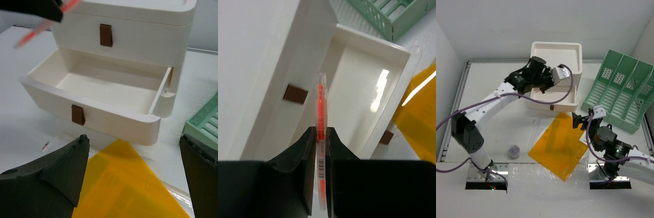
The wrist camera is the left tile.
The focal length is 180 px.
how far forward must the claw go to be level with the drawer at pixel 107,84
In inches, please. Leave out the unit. 8.8
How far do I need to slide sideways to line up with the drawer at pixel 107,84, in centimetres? left 5.9
